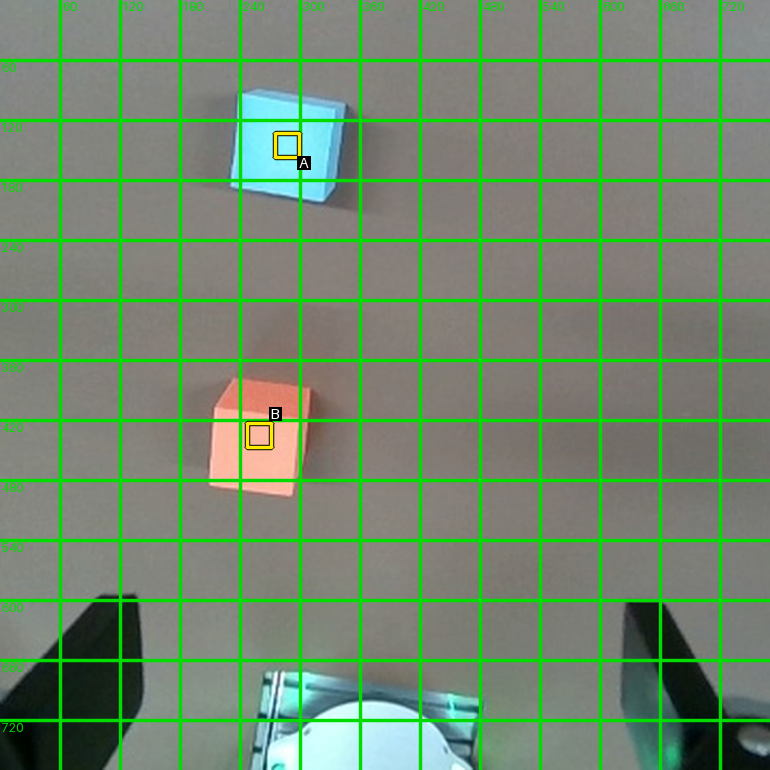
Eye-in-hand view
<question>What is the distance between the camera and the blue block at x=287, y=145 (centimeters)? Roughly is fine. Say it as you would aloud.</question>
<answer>Fifty-one centimetres.</answer>
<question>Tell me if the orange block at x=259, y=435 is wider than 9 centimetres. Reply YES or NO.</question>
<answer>NO.</answer>
